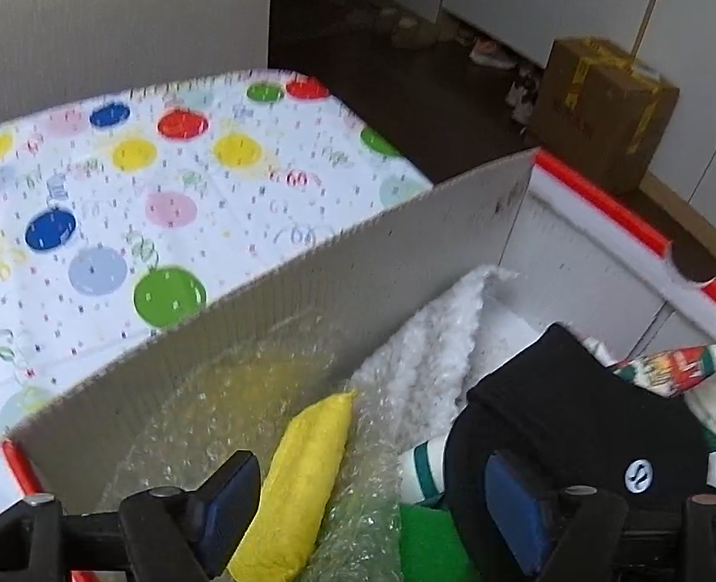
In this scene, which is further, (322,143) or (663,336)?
(322,143)

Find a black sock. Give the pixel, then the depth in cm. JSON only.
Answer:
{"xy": [581, 421], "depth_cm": 19.5}

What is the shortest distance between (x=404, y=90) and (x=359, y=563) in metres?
2.077

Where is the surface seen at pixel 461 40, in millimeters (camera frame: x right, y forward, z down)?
(453, 2381, -1120)

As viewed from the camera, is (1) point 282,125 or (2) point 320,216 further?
(1) point 282,125

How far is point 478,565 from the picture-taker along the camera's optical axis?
0.161m

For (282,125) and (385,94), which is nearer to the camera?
(282,125)

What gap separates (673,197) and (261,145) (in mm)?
1649

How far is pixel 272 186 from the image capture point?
404mm

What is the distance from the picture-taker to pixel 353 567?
0.526 ft

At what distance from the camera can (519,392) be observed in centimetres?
20.0

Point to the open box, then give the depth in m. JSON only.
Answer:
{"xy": [303, 289], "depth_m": 0.217}

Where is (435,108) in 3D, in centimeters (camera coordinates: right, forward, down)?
(27.2, 197.9, -65.2)

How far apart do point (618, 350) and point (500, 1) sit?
2.119 m

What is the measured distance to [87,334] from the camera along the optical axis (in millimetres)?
299

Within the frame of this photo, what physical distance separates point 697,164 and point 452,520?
5.793 ft

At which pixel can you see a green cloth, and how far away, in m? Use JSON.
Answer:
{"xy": [434, 567], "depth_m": 0.163}

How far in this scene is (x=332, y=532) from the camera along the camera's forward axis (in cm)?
18.5

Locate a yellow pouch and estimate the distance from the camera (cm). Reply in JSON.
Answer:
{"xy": [295, 490], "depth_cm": 20.5}

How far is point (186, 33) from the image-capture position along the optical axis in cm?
110.7

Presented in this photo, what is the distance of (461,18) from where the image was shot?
2.241m
